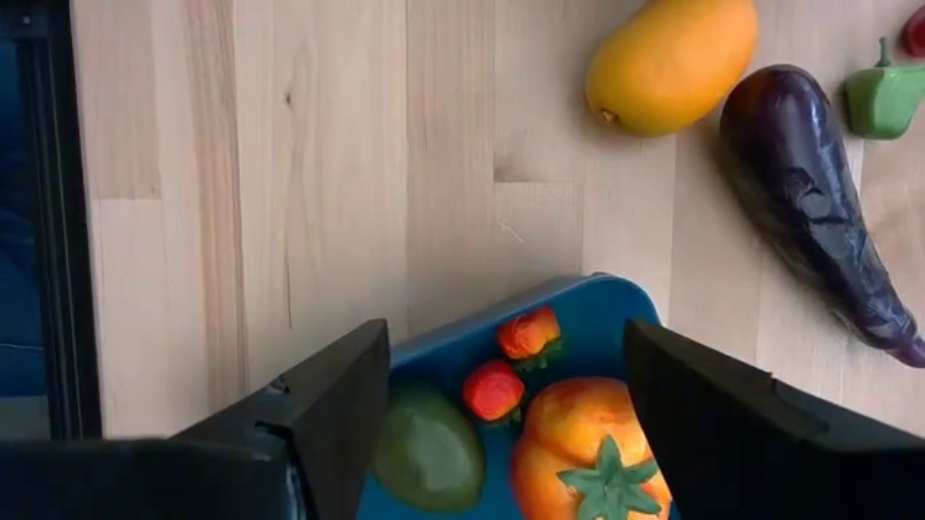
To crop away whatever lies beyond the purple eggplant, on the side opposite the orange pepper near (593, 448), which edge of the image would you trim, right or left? right
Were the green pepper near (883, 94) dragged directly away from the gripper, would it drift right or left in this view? right
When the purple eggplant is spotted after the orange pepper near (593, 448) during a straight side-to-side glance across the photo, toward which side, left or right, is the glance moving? right
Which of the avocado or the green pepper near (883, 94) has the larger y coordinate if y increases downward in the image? the avocado
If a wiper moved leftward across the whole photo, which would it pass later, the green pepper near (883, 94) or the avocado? the avocado
